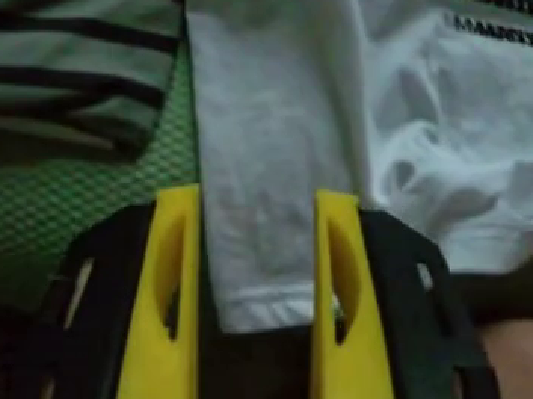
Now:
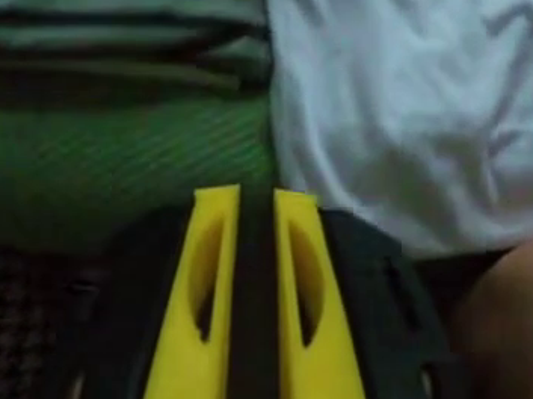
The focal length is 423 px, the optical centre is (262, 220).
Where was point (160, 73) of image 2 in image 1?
[34, 131]
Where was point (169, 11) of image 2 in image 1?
[45, 67]
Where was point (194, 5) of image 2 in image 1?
[70, 60]
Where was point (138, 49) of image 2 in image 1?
[10, 106]
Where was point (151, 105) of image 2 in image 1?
[26, 162]
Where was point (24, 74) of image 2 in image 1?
out of view
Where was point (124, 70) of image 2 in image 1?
[1, 126]
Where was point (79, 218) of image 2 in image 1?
out of view
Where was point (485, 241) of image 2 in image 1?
hidden
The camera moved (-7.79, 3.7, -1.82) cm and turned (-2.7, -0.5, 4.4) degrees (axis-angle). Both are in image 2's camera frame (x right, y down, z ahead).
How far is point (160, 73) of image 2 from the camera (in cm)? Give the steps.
Same point in image 1: (34, 131)
Lens distortion: too large to triangulate
Depth by eye ≈ 25.1 cm
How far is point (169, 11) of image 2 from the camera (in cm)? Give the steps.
Same point in image 1: (45, 67)
Lens distortion: too large to triangulate
Depth by eye ≈ 23.9 cm
